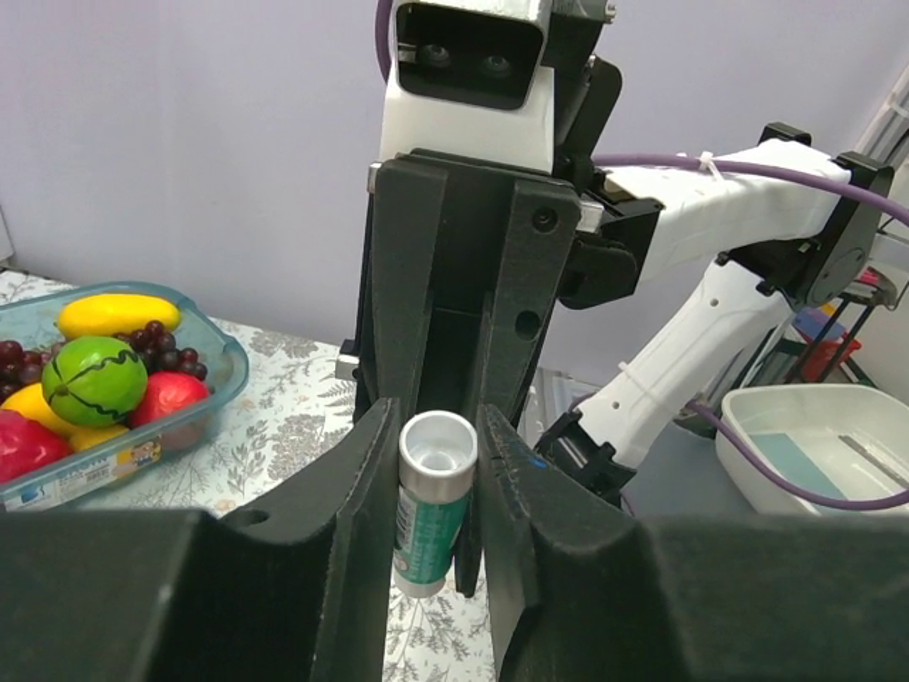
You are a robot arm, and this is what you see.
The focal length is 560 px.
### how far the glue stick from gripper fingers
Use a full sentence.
The gap from the gripper tips to the glue stick is around 1.7 cm.

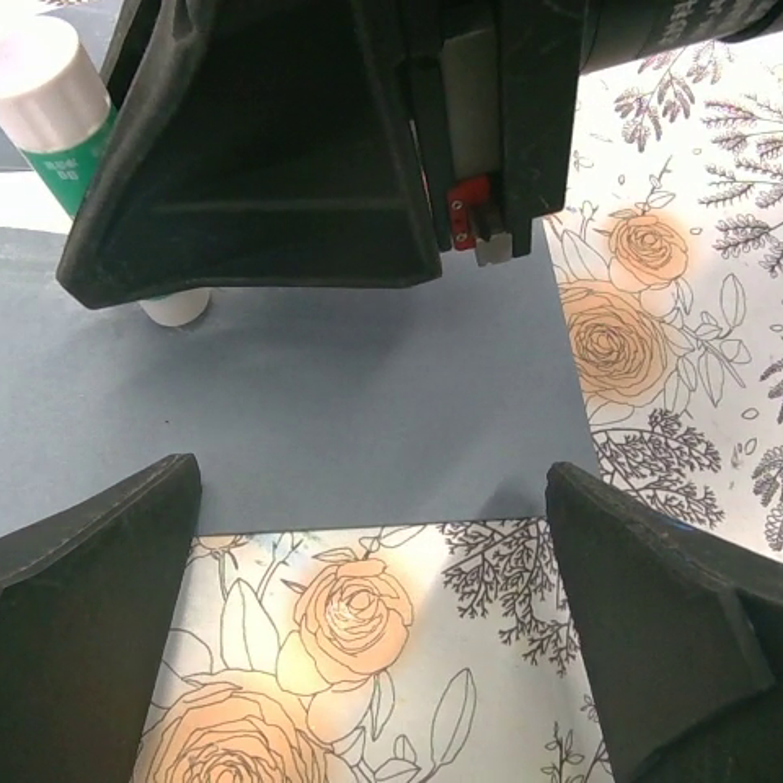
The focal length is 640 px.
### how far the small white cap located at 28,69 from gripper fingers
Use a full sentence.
The gap from the gripper tips to the small white cap located at 28,69 is around 10.2 cm.

